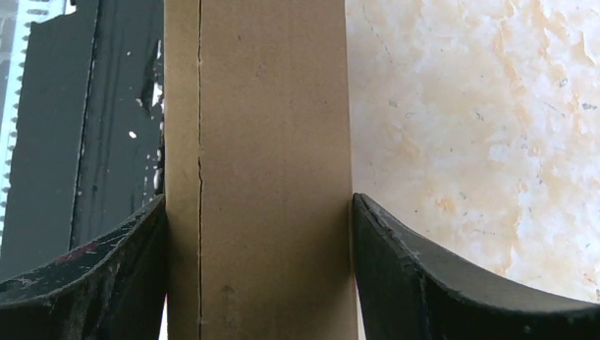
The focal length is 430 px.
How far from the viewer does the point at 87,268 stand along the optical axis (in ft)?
0.272

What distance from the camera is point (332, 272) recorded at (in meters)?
0.131

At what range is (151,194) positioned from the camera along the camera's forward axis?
1.043ft

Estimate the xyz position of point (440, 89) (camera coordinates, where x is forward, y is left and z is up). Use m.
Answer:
(0.324, -0.106, 0.061)

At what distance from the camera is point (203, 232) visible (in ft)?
0.353

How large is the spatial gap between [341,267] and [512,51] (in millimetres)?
270

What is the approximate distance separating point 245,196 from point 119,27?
0.271 metres

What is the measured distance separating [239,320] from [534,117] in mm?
296

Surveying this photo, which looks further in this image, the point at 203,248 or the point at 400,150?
the point at 400,150

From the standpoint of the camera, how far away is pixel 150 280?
11.2 cm

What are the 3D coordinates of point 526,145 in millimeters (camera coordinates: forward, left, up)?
(323, -168, 18)

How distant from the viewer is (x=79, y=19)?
1.043 ft

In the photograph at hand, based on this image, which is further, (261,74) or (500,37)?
(500,37)

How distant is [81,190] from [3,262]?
7.9 centimetres

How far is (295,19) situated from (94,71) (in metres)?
0.252

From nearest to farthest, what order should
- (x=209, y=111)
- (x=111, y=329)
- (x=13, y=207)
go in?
1. (x=111, y=329)
2. (x=209, y=111)
3. (x=13, y=207)

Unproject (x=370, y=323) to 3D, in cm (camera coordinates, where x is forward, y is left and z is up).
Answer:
(12.7, -2.0, -4.5)

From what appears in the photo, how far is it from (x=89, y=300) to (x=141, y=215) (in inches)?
1.71

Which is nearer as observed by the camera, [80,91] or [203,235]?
[203,235]

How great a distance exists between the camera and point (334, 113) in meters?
0.134

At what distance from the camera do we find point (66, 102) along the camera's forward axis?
1.036 ft

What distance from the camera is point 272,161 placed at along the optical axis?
119mm

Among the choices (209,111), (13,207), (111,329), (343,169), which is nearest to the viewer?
(111,329)
